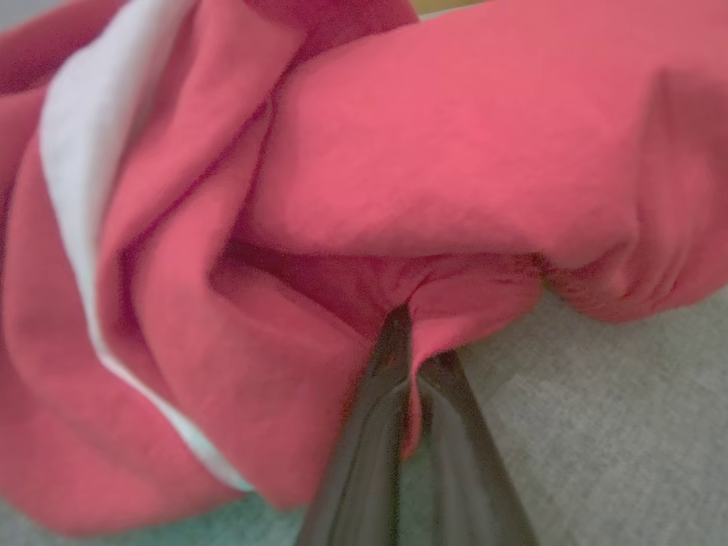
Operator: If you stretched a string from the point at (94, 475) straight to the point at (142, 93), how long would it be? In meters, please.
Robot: 0.077
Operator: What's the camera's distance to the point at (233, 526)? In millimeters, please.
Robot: 78
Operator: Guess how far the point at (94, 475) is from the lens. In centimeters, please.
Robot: 7.9
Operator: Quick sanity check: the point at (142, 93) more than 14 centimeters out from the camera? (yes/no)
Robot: no
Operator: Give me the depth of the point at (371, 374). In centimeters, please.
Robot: 7.7
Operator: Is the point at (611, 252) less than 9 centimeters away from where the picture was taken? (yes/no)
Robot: yes
